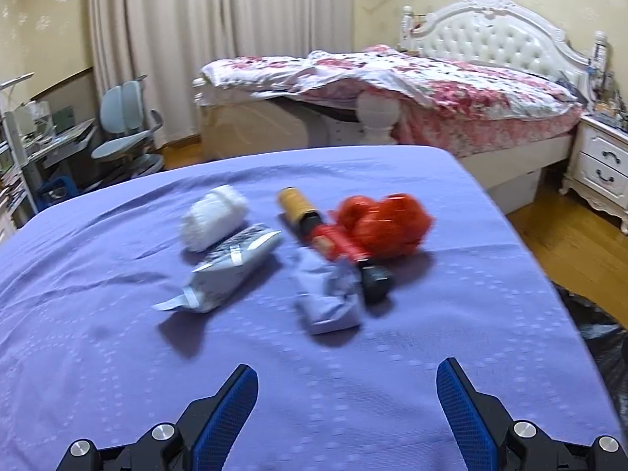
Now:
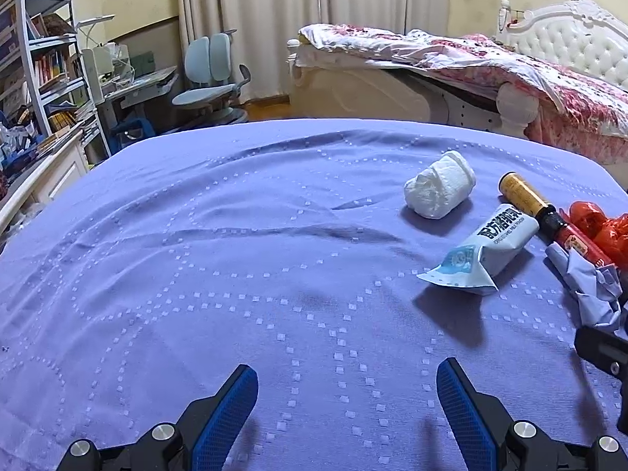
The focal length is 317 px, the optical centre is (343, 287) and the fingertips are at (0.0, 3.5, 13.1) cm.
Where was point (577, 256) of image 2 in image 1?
[311, 257]
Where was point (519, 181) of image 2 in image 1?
[292, 194]
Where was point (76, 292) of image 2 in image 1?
out of view
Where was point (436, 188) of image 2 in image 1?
[192, 226]
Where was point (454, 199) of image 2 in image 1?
[214, 231]
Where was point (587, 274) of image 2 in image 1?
[314, 273]
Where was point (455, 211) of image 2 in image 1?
[227, 239]
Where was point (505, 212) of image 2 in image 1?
[245, 232]
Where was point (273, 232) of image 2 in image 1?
[94, 285]
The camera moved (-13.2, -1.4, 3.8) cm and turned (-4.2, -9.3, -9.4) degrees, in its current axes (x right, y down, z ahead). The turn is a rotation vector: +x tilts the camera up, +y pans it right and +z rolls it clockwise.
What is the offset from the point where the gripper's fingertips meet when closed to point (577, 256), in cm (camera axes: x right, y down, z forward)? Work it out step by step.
Same point in image 1: (311, 257)
Lens distortion: too large to triangulate
Depth by eye ≈ 16.0 cm
Right of the camera ≈ 14.8 cm
Down from the camera ≈ -2.0 cm
Offset = (right, down, depth) − fingertips = (14.8, -2.0, 16.0) − (0.0, 3.5, 13.1) = (14.8, -5.5, 2.9) cm
Between the fingers? no
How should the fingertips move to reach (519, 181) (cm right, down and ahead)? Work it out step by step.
Same point in image 1: (292, 194)
Lens distortion: too large to triangulate
Depth by eye ≈ 22.1 cm
Right of the camera ≈ 14.4 cm
Down from the camera ≈ -8.7 cm
Offset = (right, down, depth) − fingertips = (14.4, -8.7, 22.1) − (0.0, 3.5, 13.1) = (14.4, -12.2, 9.0) cm
Between the fingers? no
